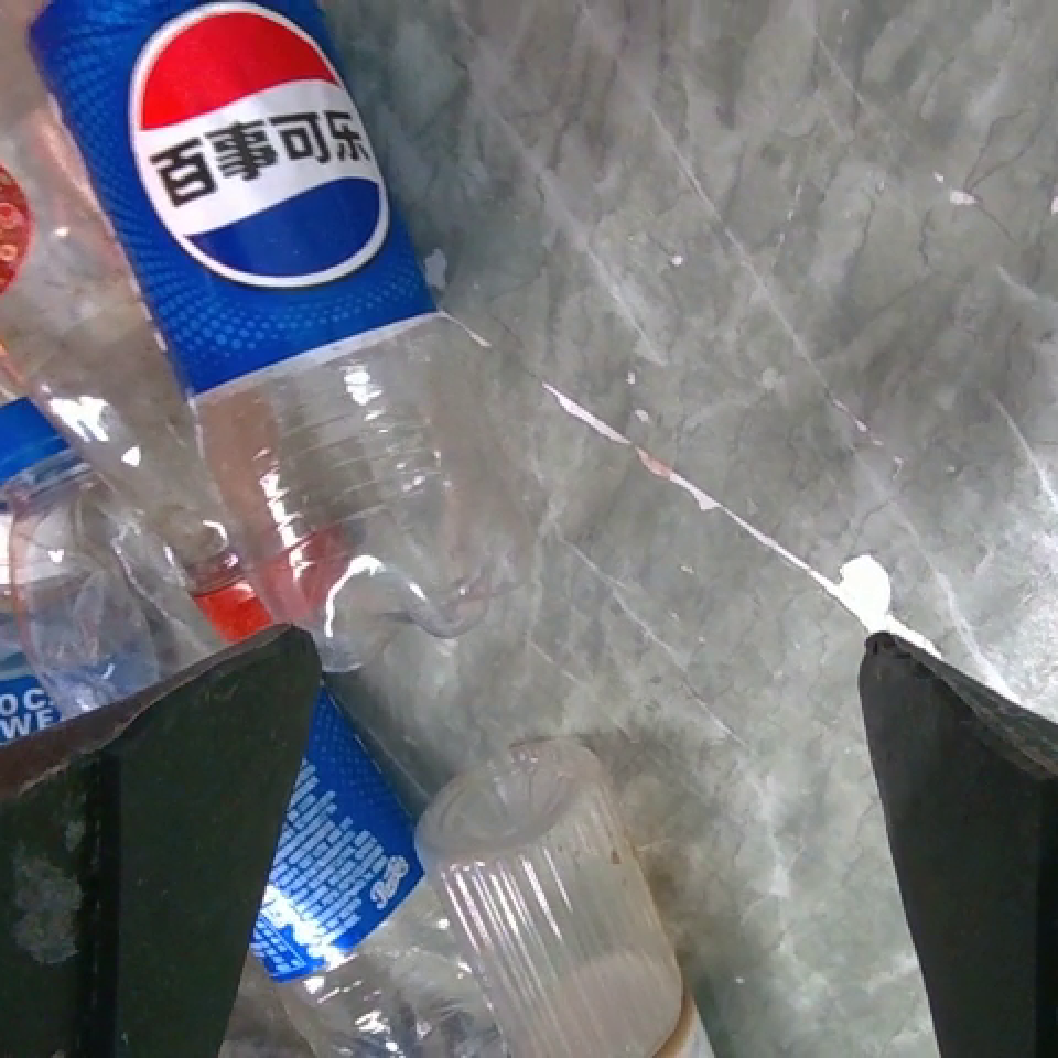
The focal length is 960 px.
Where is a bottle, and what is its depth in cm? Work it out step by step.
Pixel: (325, 358)
Edges: (171, 352), (413, 251)
Size in pixels = √((413 − 171)² + (352 − 251)²) = 262 px
Real size ≈ 5.3 cm
Distance from the camera = focal length × real size / size in pixels = 960 × 5.3 / 262 = 19.4 cm
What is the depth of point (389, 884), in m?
0.264
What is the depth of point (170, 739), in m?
0.103
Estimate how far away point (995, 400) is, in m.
0.194
